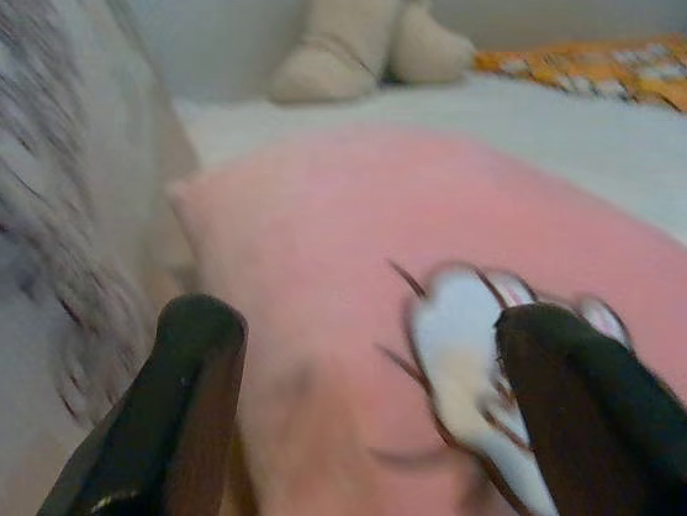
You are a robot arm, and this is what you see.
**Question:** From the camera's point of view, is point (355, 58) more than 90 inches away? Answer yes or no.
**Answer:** no

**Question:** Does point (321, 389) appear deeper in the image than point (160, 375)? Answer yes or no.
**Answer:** yes

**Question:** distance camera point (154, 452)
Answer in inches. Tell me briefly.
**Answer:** Point (154, 452) has a depth from the camera of 2.3 inches.

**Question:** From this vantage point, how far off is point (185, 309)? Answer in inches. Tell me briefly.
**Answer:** The z-distance from the camera to point (185, 309) is 3.7 inches.

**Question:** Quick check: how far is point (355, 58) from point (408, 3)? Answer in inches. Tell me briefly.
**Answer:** Measured in 3D, the distance from point (355, 58) to point (408, 3) is 7.6 inches.

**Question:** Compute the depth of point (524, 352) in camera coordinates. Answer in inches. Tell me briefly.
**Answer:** The camera sees point (524, 352) at a depth of 3.7 inches.

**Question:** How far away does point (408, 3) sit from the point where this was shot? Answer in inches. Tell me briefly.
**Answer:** Point (408, 3) sits 44.9 inches from the camera.

